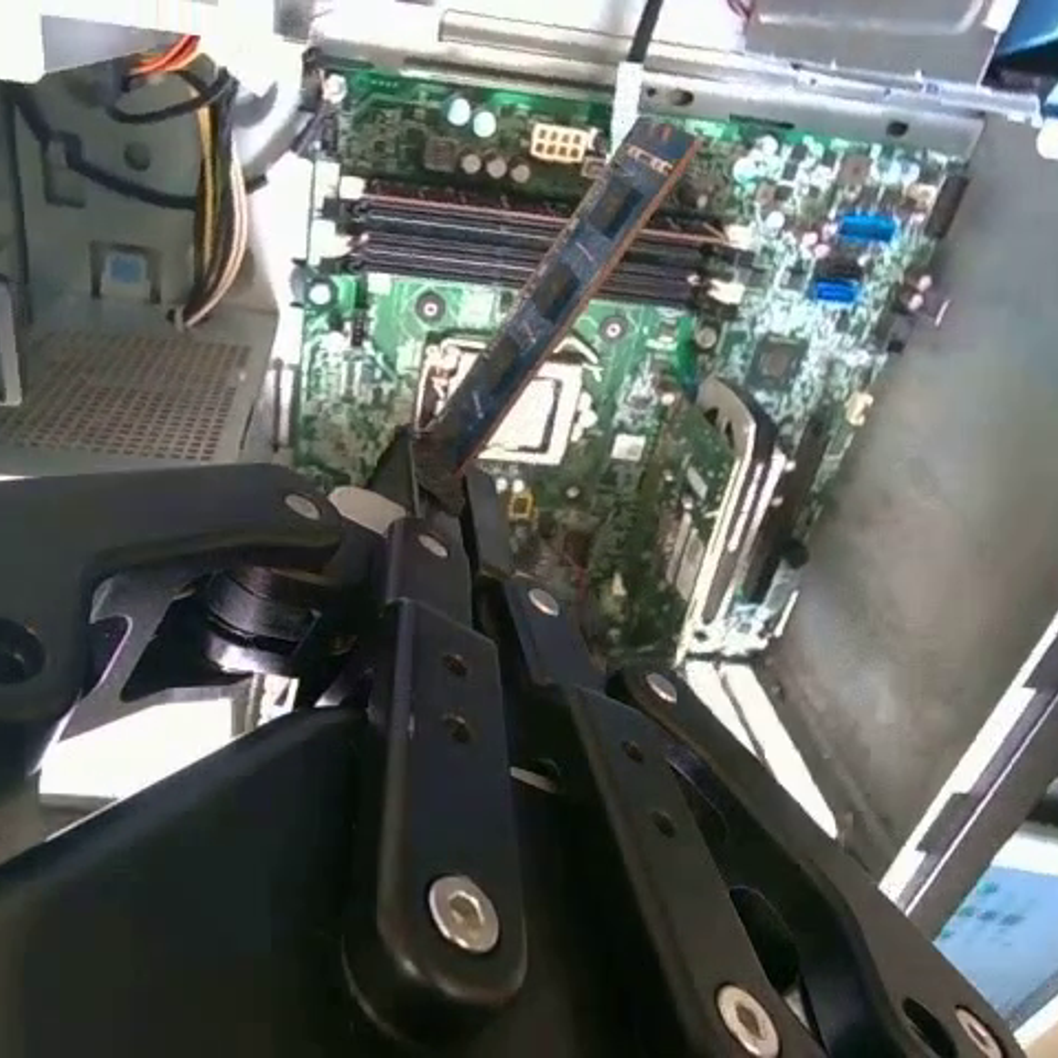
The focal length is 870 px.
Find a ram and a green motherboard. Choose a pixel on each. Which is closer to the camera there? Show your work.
Ram: at (569, 270), depth ≈ 14.5 cm
Green motherboard: at (768, 373), depth ≈ 36.3 cm
Depths: 14.5 < 36.3
Answer: ram
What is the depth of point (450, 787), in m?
0.074
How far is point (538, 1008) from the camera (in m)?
0.065
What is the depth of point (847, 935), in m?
0.082
